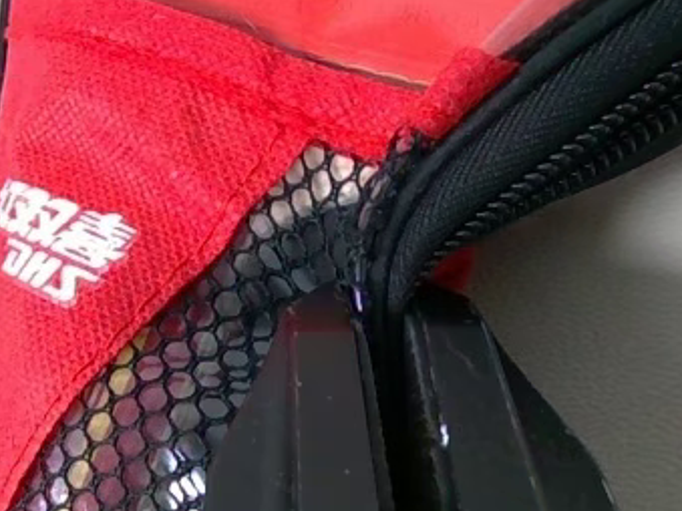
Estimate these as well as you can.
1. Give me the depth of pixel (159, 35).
11.6 centimetres
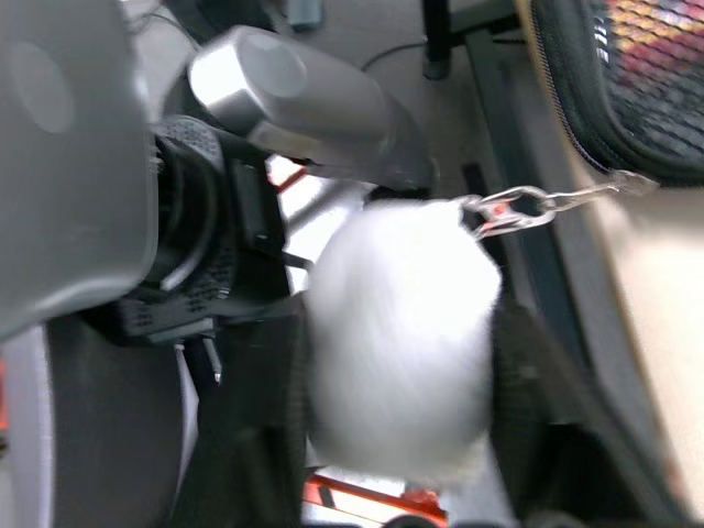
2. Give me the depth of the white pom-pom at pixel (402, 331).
7.6 centimetres
